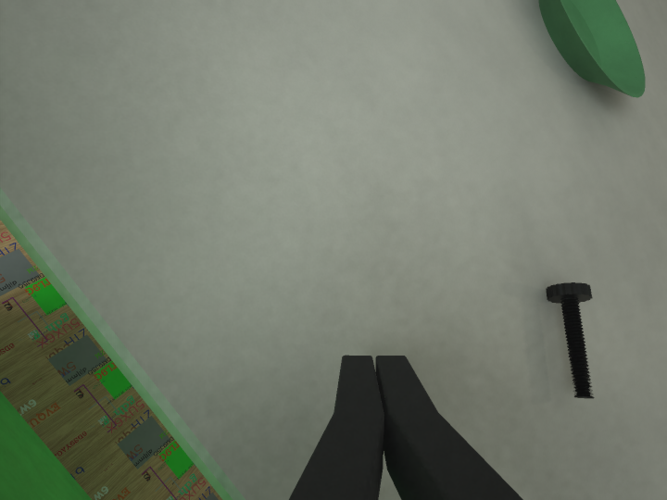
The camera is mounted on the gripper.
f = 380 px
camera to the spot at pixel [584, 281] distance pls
Approx. 0.223 m.
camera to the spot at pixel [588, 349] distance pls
Approx. 0.206 m.
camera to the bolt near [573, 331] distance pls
Approx. 0.182 m.
